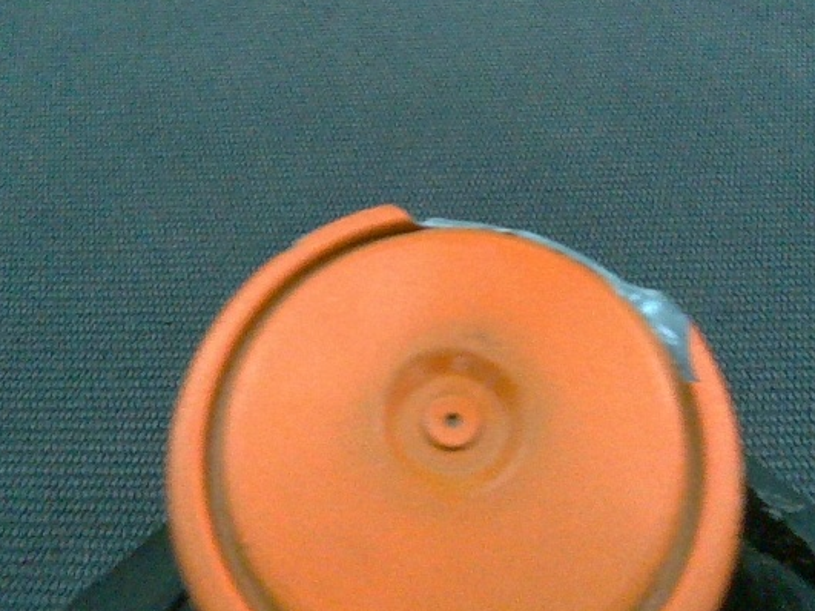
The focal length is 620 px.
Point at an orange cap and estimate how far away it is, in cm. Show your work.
Pixel: (439, 442)
Endpoints: (174, 426), (735, 426)
Span in the image = 735 − 174 = 561 px
Actual span ≈ 5.8 cm
Depth = focal length × actual span ÷ span in the image = 620 × 5.8 ÷ 561 = 6.4 cm
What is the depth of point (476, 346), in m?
0.064
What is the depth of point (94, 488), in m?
0.126
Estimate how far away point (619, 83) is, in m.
0.191
